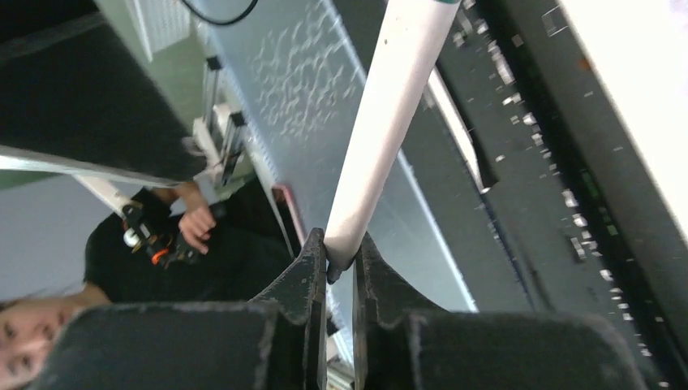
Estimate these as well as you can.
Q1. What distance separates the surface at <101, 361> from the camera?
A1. 3.1 centimetres

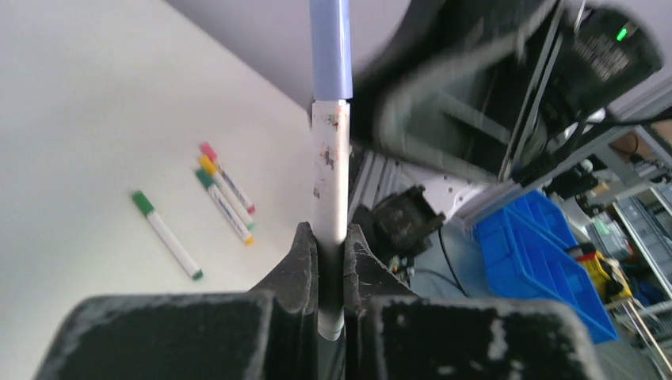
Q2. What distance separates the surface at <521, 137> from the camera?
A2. 16.9 centimetres

